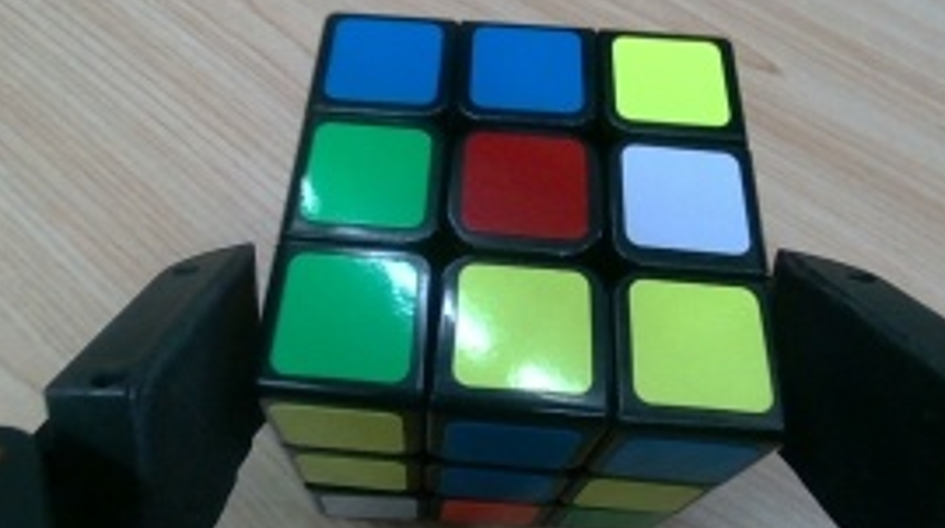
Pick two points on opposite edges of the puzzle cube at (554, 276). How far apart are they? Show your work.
Actual size ≈ 4.8 cm
Opposite edges: (273, 262), (762, 287)
Size in the image = sqrt((762 - 273)^2 + (287 - 262)^2) = 490 px
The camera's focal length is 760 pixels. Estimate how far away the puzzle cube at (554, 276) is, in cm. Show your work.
Depth = focal length * actual size / size in the image = 760 * 4.8 / 490 = 7.4 cm
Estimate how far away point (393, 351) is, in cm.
7.1
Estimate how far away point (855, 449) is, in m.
0.079
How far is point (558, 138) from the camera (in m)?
0.082
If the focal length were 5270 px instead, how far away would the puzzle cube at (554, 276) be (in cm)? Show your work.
Depth = focal length * actual size / size in the image = 5270 * 4.8 / 490 = 51.6 cm
